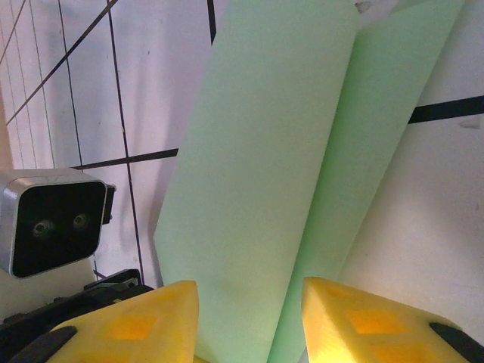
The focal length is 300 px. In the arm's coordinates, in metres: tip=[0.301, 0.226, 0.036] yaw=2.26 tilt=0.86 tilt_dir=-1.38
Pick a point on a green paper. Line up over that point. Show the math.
Green paper: pixel (395, 53)
Spot straight below the gripper: (282, 279)
Gap right in the picture ≈ 0.035 m
Gap up in the picture ≈ 0.069 m
Picture right, in the arm's axes = (cos(yaw), sin(yaw)) = (cos(2.26), sin(2.26)) = (-0.636, 0.772)
Picture up, in the arm's axes = (-sin(yaw), cos(yaw)) = (-0.772, -0.636)
Move = gap right × picture right + gap up × picture up = 0.035 × (-0.636, 0.772) + 0.069 × (-0.772, -0.636) = (-0.076, -0.017) m
Target = tip + move = (0.301, 0.226) + (-0.076, -0.017) = (0.225, 0.209) m
Distance to move = √((-0.076)² + (-0.017)²) = 0.078 m
Lined up already (within 0.02 m)? 0.078 ≥ 0.02, so no
